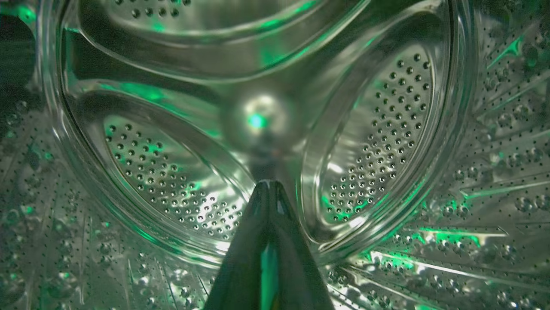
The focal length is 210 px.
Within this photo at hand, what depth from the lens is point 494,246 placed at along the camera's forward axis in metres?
0.190

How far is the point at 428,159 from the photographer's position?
0.844 feet

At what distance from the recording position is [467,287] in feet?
0.646

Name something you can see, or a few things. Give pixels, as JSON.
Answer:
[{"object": "steel drum", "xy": [386, 128]}]

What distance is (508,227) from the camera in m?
0.185

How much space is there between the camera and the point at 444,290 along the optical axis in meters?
0.212

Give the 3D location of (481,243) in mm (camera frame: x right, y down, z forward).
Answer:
(205, 89, 201)

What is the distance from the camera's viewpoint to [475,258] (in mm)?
201

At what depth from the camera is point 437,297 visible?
21.4 centimetres

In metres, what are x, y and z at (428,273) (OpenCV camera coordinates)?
(0.171, 0.134, 0.229)

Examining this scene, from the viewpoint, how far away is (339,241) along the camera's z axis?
290 mm
